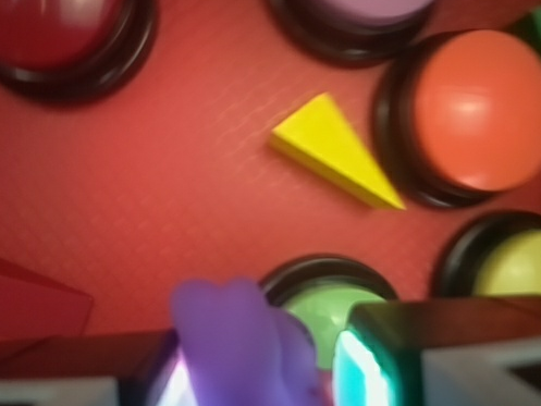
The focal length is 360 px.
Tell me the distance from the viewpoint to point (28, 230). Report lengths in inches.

6.5

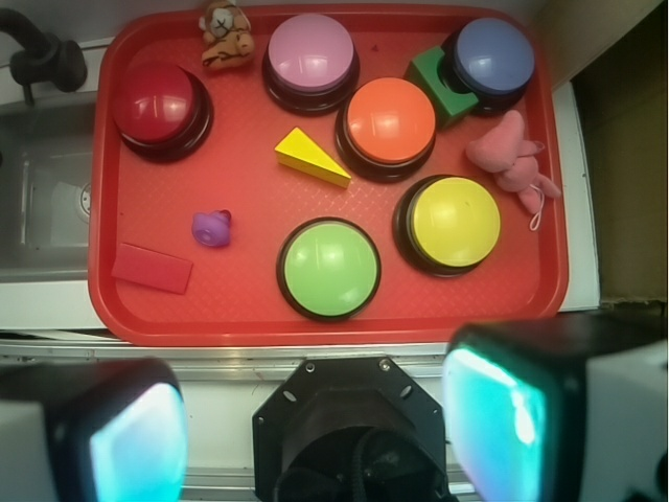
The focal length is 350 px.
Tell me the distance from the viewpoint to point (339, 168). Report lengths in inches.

10.7

